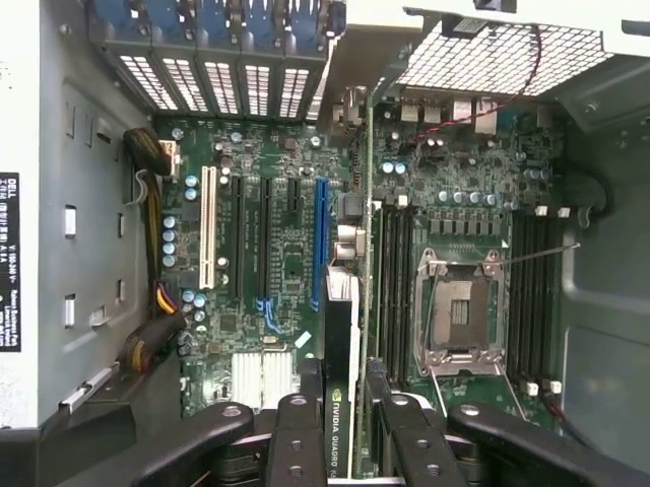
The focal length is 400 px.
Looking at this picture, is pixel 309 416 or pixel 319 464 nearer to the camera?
pixel 319 464

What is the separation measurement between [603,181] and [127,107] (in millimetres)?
332

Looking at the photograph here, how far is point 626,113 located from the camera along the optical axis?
24.7 cm

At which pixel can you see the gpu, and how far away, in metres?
(342, 401), 0.134 metres

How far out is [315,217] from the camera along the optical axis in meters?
0.299

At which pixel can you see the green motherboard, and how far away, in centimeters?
(255, 163), 29.5 centimeters

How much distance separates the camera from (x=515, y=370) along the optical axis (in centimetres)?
32.8

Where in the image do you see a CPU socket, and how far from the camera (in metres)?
(456, 309), 0.321 metres

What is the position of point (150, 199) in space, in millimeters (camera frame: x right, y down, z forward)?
(-115, -33, 265)

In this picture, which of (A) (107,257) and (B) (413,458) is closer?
(B) (413,458)

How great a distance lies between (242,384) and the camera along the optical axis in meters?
0.293

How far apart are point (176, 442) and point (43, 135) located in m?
0.125

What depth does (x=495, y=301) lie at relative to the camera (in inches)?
12.84

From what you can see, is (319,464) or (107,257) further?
(107,257)

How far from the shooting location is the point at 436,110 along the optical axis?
299mm

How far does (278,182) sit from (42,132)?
0.168 meters

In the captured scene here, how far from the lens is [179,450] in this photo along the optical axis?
3.27 inches

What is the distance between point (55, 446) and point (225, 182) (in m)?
0.185

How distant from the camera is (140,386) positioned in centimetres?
20.1

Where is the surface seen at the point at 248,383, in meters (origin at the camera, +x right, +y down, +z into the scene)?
(-0.056, 0.099, 0.294)
